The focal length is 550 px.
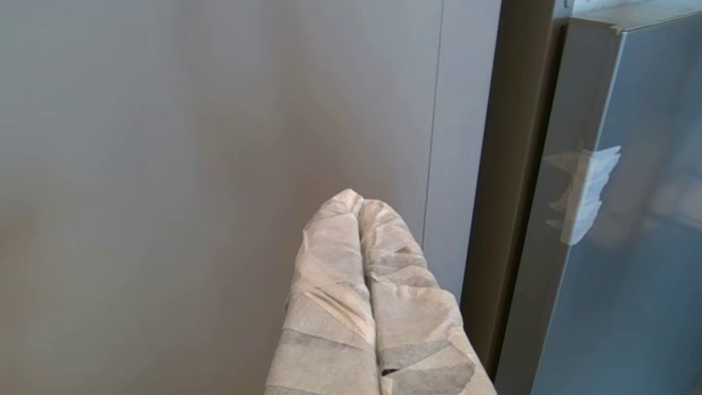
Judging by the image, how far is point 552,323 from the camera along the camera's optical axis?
586mm

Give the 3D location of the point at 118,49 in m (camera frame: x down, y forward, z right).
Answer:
(-0.083, 0.306, -0.132)

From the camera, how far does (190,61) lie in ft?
1.095

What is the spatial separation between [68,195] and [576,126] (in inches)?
16.37

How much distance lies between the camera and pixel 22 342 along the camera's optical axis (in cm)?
33.4

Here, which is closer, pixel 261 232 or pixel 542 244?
pixel 261 232

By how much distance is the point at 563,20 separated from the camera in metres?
0.504

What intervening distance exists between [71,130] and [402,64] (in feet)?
0.820

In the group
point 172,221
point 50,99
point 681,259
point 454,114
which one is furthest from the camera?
point 681,259

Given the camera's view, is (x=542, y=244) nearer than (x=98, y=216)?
No

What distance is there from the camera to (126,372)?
1.288 feet

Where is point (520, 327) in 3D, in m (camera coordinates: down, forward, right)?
(0.147, 0.623, 0.190)

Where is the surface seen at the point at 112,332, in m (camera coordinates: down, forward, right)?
(0.096, 0.373, -0.171)

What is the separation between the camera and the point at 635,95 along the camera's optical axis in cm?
49.1

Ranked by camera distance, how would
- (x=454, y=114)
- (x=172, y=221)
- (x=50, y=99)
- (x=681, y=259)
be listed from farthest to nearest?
(x=681, y=259)
(x=454, y=114)
(x=172, y=221)
(x=50, y=99)

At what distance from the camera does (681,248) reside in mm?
709

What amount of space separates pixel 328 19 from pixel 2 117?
21.2cm

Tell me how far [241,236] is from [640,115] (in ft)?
1.203

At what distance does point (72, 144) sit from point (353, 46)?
0.204 m

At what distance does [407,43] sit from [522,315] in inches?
13.44

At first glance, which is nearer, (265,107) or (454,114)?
(265,107)

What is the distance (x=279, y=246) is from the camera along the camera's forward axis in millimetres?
436

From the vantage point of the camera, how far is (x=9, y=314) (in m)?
0.322
